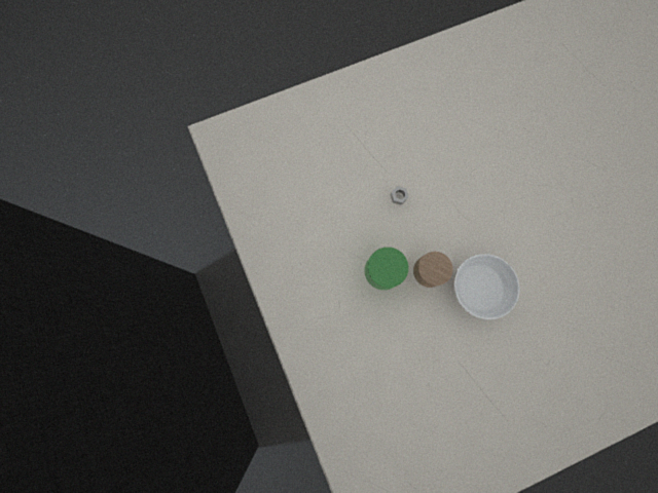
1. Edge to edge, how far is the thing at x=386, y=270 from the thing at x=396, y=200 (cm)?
6.4 centimeters
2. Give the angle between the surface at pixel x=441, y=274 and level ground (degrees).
0 degrees
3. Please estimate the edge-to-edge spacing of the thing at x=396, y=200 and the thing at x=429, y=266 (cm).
6.9 centimeters
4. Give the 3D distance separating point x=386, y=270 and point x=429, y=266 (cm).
5.2 centimeters
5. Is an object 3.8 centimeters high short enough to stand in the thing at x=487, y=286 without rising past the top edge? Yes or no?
No
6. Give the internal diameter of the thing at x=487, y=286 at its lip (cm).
7.3 centimeters
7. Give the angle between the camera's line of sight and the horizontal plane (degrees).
79 degrees
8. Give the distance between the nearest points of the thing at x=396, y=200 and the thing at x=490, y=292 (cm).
10.0 centimeters
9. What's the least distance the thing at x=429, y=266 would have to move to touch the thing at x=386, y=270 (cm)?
1.3 centimeters
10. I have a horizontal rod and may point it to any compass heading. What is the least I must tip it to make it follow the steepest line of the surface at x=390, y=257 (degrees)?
0 degrees
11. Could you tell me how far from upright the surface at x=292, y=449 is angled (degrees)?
90 degrees
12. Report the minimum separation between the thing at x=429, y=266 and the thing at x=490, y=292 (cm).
0.6 centimeters
